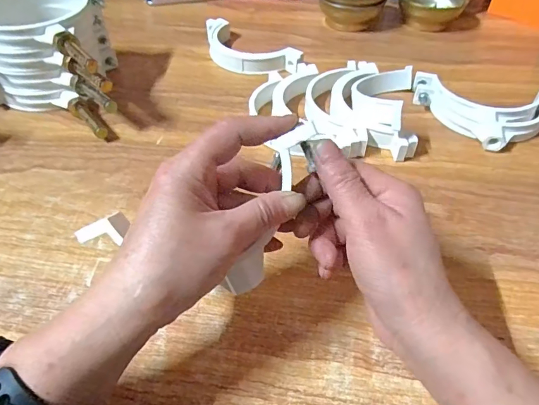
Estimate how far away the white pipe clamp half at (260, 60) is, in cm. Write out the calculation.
Opposite edges: (205, 21), (301, 61)
Real size ≈ 13.2 cm
Size in pixels = sqrt((301 - 205)^2 + (61 - 21)^2) = 104 px
Focal length ≈ 420 px
Distance from the camera = focal length * real size / size in pixels = 420 * 13.2 / 104 = 53.3 cm
